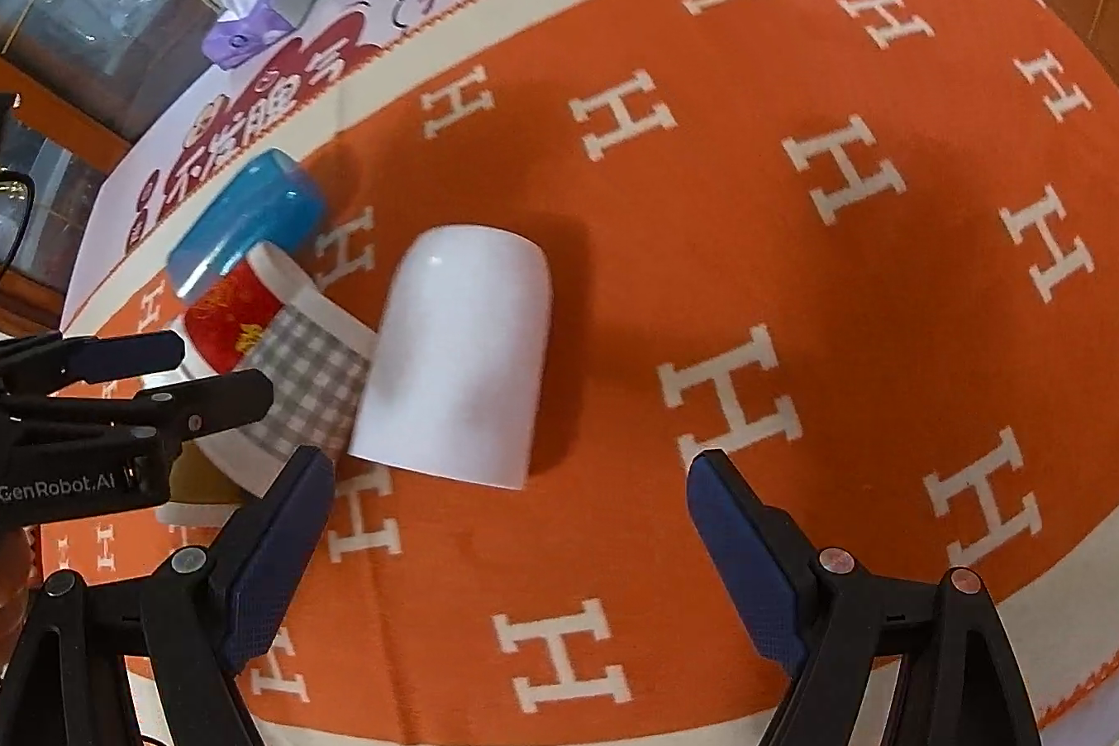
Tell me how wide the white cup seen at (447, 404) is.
6 centimetres

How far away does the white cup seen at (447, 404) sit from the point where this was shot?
16 centimetres

